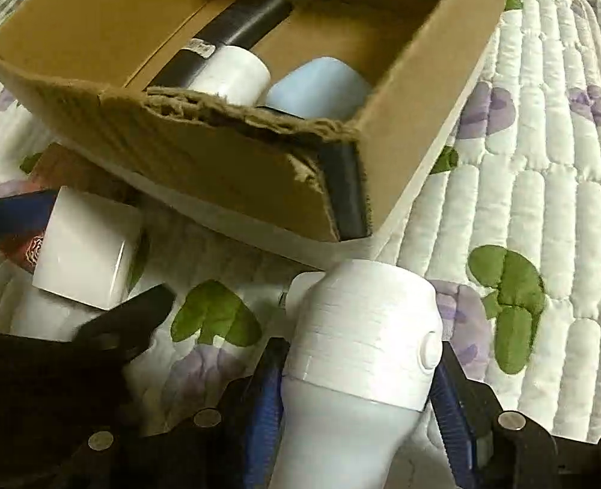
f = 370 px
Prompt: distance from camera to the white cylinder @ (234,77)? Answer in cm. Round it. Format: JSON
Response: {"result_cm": 17}

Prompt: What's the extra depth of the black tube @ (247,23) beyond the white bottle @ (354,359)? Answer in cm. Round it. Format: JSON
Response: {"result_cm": 12}

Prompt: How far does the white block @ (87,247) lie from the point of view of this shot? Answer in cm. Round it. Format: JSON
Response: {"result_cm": 15}

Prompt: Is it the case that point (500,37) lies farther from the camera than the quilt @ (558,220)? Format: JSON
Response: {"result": true}

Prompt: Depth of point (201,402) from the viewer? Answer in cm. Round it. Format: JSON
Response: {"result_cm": 14}

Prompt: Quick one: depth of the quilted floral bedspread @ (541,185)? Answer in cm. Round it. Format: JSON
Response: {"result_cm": 14}

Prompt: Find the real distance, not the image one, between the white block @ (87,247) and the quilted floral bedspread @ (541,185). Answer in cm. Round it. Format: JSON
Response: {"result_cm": 21}

